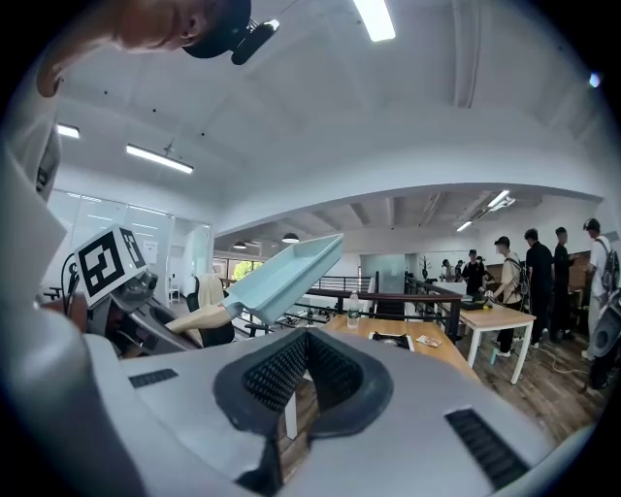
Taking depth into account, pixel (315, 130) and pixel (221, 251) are 17.3 ft apart.
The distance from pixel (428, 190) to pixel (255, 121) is 9.4 ft.
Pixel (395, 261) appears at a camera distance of 19.1 ft.
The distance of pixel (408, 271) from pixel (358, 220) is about 10.1 ft.
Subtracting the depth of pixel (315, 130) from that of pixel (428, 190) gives -2.8 ft.
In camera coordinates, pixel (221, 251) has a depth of 17.5 ft.
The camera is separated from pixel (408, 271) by 18.1 ft.
